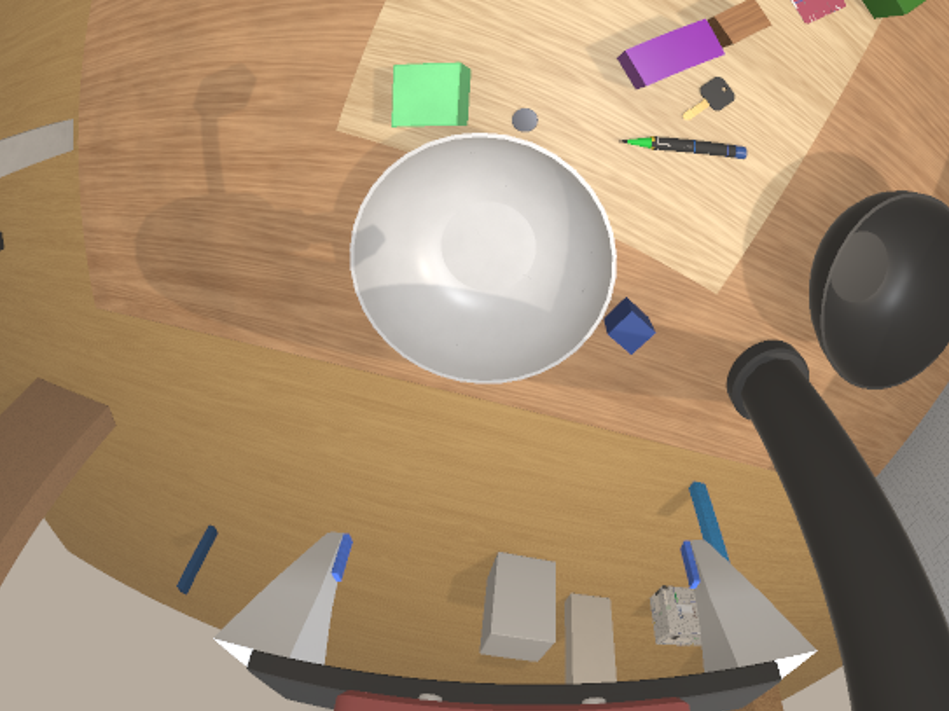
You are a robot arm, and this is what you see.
- Give me the fingertip distance to the block at pixel [670, 53]. Give it in centimeters.
= 31.1
- How far must the jaws travel forward to reach the level of the marker at pixel [689, 145] (centimeters)?
= 27.4
- What's the distance from the claw tips to the block at pixel [628, 325] (centimeters)?
= 27.3
- How far are the tips of the gripper jaws from the key at pixel [712, 96] (centimeters)?
= 34.5
- Looking down the gripper's axis, how far ahead of the tips is the coin at pixel [525, 119] (centimeters)?
= 28.7
- how far is the marker at pixel [689, 145] off the gripper centerline, left or right (centimeters)?
= right 12.6
- Estimate how much forward motion is left before the fingertips come level with the cube at pixel [430, 95]. Give it in centimeters.
= 24.5
